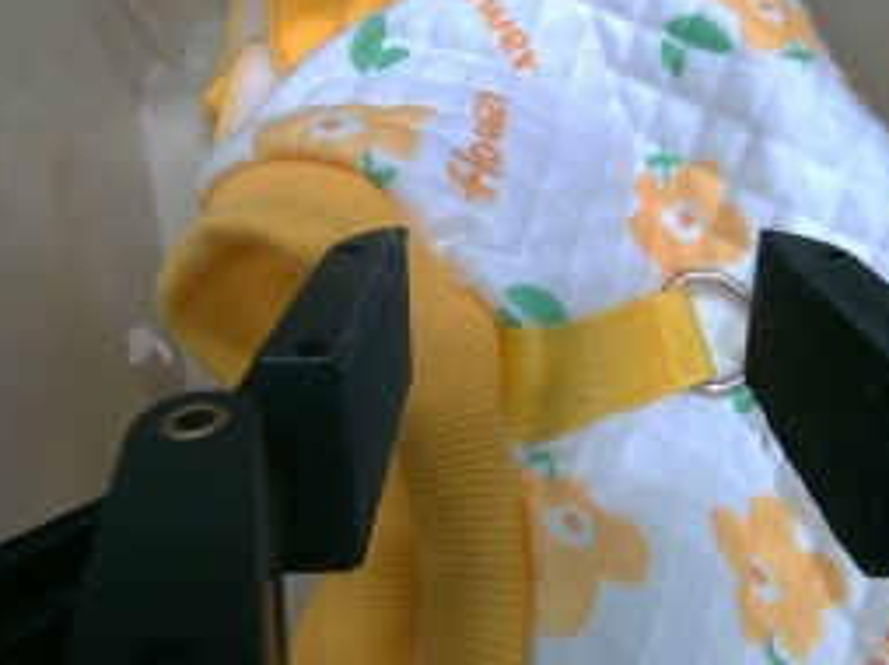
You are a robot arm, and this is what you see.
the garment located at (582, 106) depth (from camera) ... 160 mm
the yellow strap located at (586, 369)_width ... 17 mm
